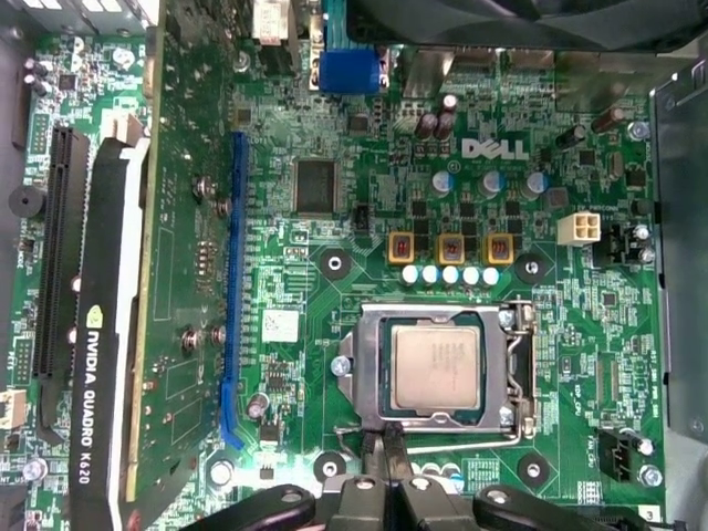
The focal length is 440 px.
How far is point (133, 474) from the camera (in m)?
0.09
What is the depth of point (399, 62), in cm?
16.7
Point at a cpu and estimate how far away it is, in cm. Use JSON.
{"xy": [439, 371], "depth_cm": 15.9}
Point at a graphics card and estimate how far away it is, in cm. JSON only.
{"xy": [105, 333], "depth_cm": 9.2}
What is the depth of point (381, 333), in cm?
16.0
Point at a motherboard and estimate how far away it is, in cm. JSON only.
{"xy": [333, 199], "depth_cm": 16.8}
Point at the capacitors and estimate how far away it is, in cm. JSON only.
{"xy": [448, 276], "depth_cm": 15.9}
